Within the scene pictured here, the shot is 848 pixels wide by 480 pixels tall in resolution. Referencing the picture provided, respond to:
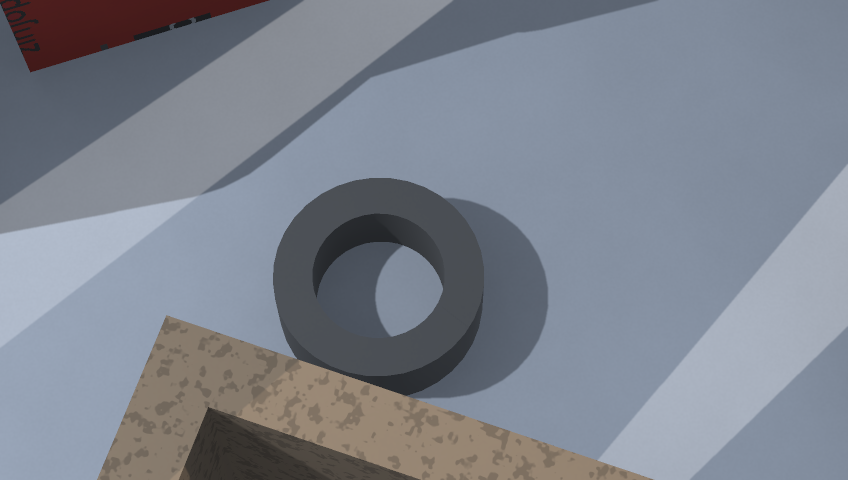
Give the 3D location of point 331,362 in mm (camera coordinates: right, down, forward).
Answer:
(-22, 29, 462)

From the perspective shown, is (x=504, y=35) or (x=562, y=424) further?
(x=504, y=35)

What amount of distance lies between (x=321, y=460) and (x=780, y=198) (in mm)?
182

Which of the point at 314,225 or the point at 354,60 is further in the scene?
the point at 354,60

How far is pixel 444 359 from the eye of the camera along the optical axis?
46.7 cm

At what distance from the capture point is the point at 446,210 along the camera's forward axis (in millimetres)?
476

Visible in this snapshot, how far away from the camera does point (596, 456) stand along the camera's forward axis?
1.553 feet

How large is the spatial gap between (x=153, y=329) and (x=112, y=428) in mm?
27

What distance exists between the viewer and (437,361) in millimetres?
464

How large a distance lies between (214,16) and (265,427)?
7.47 inches

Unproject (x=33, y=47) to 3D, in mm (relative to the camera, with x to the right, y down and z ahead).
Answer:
(-100, -49, 500)

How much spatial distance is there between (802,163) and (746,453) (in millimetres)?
79

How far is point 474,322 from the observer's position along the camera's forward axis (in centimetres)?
47.0

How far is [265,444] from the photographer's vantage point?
365mm

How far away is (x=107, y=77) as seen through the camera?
1.676 ft

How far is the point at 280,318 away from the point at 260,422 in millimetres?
123

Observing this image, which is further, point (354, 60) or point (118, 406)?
point (354, 60)

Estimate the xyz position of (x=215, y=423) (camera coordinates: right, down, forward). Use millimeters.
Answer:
(-39, 34, 364)

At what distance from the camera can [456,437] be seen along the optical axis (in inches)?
13.83

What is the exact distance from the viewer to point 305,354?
0.468 meters

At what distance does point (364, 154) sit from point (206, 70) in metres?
0.048
